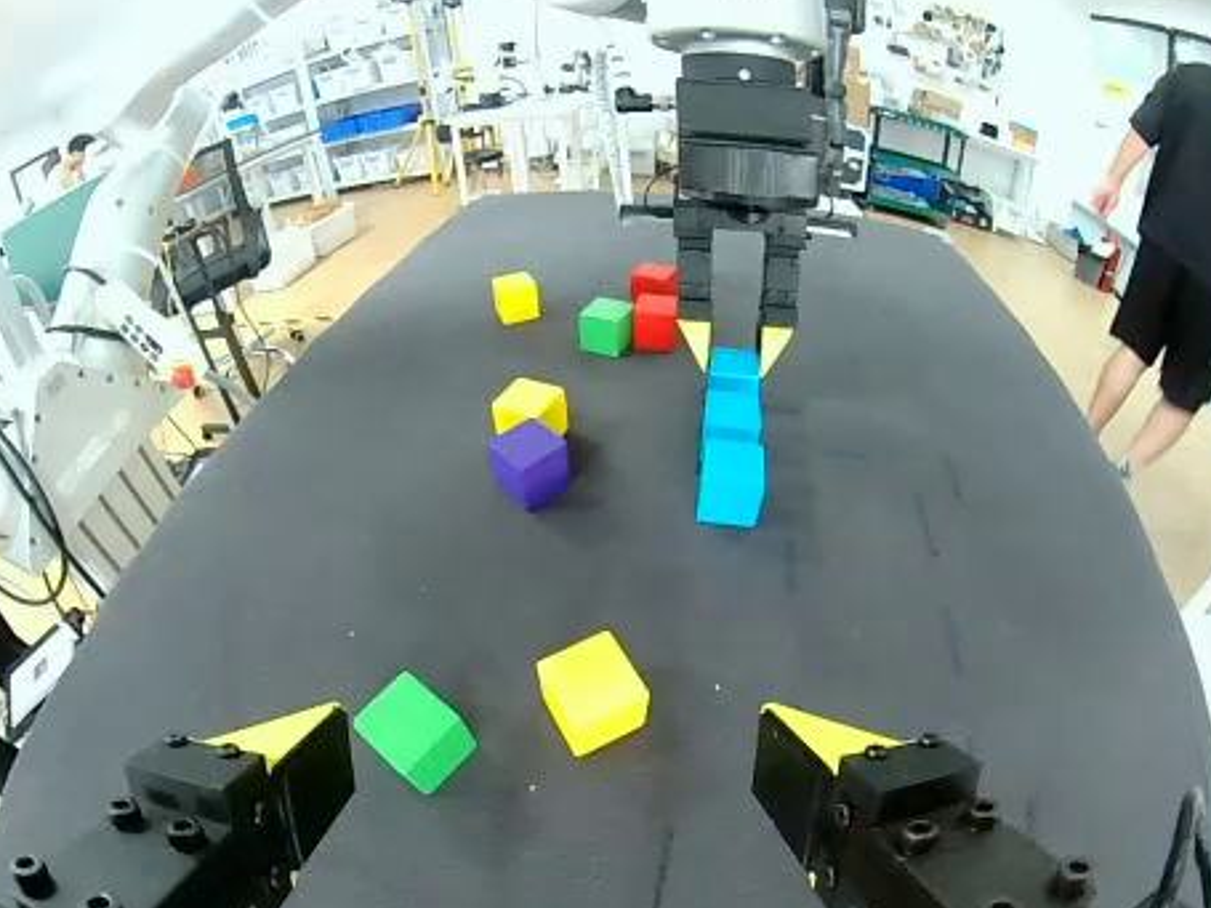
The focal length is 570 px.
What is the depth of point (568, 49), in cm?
273.0
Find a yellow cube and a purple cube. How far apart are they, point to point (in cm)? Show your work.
Yellow cube: at (594, 693), depth ≈ 18.6 cm
Purple cube: at (530, 456), depth ≈ 27.3 cm
Gap across the image ≈ 9.4 cm
Depth gap = 27.3 - 18.6 = 8.7 cm
Total distance = sqrt(gap across the image^2 + depth gap^2) = sqrt(9.4^2 + 8.7^2) = 12.8 cm
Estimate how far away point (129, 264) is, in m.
0.45
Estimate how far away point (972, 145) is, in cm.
283.7
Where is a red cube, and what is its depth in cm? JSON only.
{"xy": [653, 310], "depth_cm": 37.5}
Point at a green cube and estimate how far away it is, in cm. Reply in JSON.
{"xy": [411, 728], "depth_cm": 18.1}
